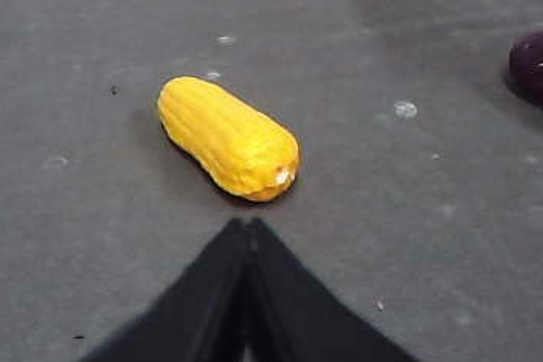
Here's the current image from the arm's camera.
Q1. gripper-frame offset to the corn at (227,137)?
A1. left by 1.1 cm / down by 8.2 cm / forward by 24.5 cm

